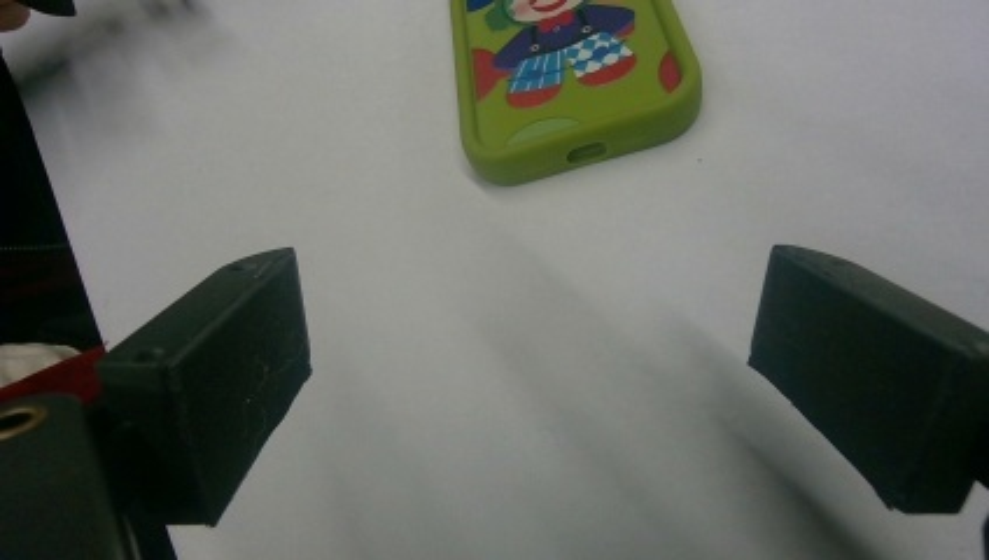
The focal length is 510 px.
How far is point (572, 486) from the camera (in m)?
0.120
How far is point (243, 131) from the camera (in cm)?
23.0
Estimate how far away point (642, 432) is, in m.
0.120
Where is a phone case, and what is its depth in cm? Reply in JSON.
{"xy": [579, 68], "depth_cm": 16.4}
